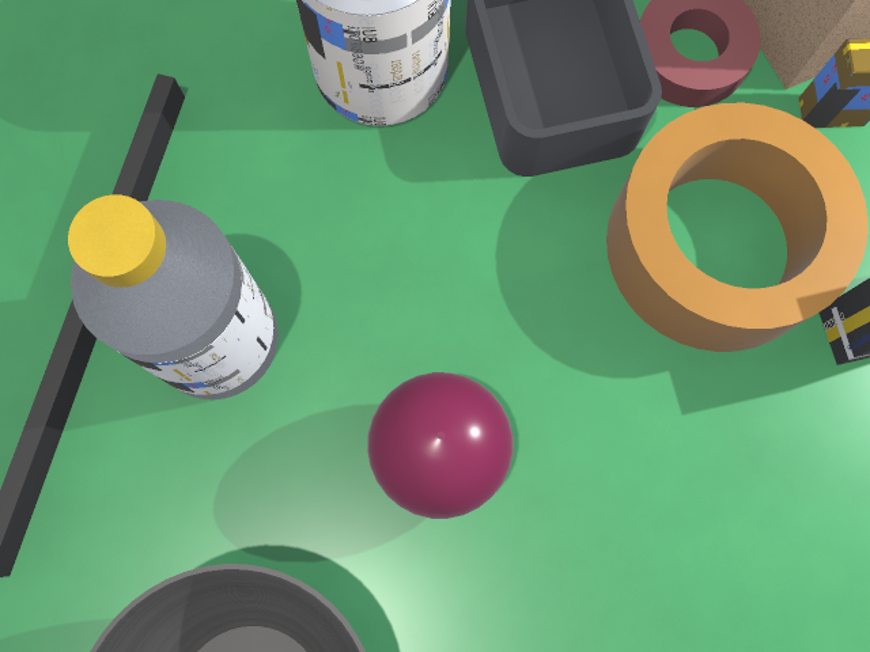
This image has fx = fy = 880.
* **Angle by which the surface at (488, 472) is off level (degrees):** 50°
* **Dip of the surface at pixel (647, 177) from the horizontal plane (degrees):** 0°
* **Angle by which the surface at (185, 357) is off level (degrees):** 90°
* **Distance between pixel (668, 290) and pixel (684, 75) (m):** 0.133 m
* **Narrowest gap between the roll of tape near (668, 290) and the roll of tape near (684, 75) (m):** 0.024 m
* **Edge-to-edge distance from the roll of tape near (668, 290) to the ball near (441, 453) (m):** 0.091 m
